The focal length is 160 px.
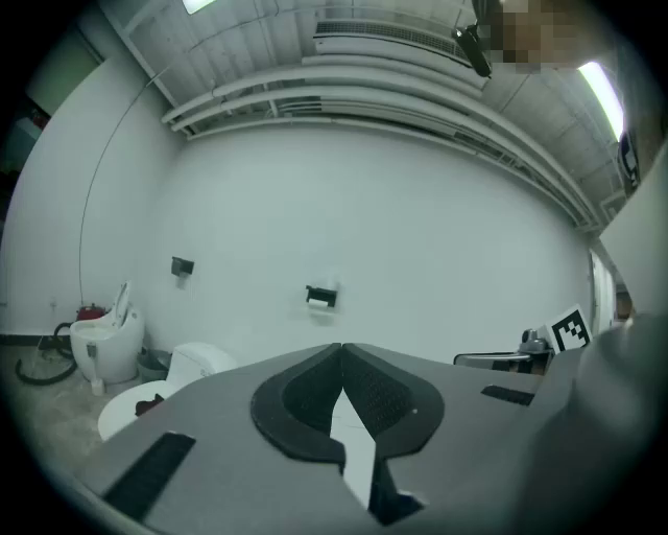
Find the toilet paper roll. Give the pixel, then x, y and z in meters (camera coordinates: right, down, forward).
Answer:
[316,303], at (-0.106, 0.201, 0.846)

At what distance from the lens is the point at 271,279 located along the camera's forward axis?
3.149 feet

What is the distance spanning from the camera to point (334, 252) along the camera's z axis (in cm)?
97.8

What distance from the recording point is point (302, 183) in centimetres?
105.1

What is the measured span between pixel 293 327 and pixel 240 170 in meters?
1.312

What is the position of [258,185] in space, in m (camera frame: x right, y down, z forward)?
(-0.596, -0.625, 1.058)

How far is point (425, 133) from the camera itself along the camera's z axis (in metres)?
1.012

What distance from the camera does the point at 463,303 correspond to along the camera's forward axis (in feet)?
2.975

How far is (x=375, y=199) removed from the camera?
1.024 metres

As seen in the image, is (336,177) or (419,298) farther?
(336,177)

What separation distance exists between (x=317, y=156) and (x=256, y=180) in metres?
0.518

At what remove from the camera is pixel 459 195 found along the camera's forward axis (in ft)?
3.346

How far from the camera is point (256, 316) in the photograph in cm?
92.8

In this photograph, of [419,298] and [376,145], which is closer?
[419,298]

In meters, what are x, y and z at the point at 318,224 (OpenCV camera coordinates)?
(-0.112, -0.280, 1.005)

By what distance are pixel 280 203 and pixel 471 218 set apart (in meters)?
1.462

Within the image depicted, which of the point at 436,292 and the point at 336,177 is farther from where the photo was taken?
the point at 336,177

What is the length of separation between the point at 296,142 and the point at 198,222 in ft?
3.458
